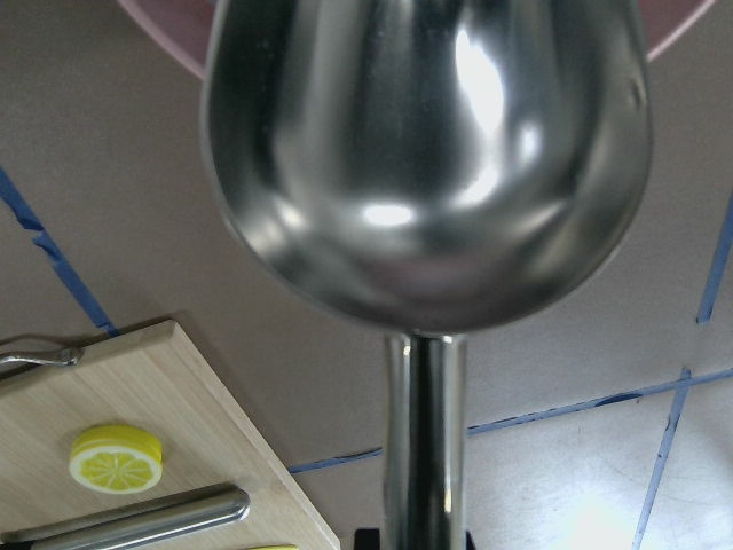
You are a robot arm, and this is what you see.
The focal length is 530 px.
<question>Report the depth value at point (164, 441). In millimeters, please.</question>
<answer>372 millimeters</answer>
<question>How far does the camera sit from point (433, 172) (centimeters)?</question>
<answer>11.9 centimeters</answer>
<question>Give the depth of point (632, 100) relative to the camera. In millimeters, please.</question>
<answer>132 millimeters</answer>
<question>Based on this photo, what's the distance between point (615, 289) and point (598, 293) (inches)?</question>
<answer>0.5 inches</answer>
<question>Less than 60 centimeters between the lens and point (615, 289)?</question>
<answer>Yes</answer>
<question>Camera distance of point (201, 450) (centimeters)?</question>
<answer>38.4 centimeters</answer>
